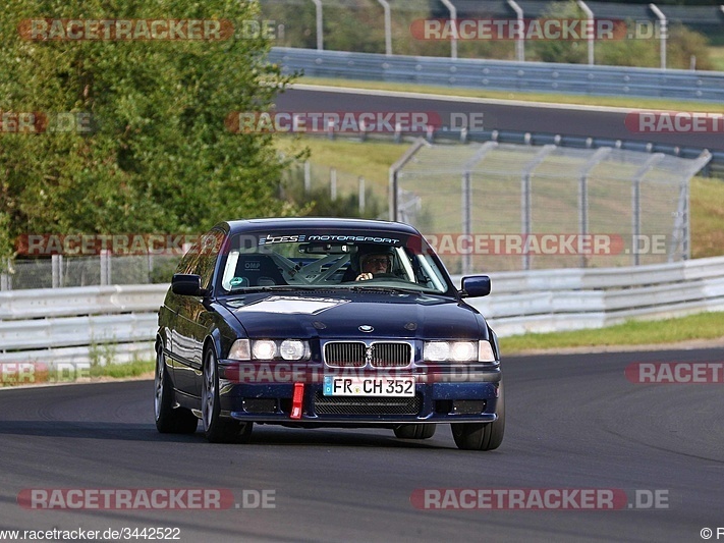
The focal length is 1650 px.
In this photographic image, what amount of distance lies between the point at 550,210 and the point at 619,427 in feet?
81.4

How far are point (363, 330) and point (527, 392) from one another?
257 inches

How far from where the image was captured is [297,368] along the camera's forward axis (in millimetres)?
9897

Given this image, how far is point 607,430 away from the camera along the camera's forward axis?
41.6ft

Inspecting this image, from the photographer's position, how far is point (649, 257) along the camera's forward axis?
33145mm

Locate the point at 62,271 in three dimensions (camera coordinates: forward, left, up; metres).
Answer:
(21.02, 3.82, 0.00)

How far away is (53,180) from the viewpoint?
26608mm

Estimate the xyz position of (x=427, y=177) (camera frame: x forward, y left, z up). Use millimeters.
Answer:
(43537, -1723, 2477)

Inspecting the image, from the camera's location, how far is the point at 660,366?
1929 cm

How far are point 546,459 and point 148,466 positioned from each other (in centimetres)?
252

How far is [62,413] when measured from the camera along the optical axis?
539 inches

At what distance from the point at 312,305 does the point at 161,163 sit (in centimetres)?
1693

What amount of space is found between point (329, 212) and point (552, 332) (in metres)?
15.1

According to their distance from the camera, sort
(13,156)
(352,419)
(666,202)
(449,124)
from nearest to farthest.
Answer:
1. (352,419)
2. (13,156)
3. (666,202)
4. (449,124)

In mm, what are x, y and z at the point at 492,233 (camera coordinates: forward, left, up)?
(32696, -2588, 748)

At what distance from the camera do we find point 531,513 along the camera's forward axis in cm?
759

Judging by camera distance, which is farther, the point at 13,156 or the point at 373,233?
the point at 13,156

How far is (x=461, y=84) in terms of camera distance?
46291 millimetres

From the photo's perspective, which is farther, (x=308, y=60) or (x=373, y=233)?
(x=308, y=60)

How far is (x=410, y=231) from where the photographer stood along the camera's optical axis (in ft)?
38.3

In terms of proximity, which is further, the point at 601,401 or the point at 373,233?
the point at 601,401

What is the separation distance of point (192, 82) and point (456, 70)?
747 inches

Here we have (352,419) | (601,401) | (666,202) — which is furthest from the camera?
(666,202)
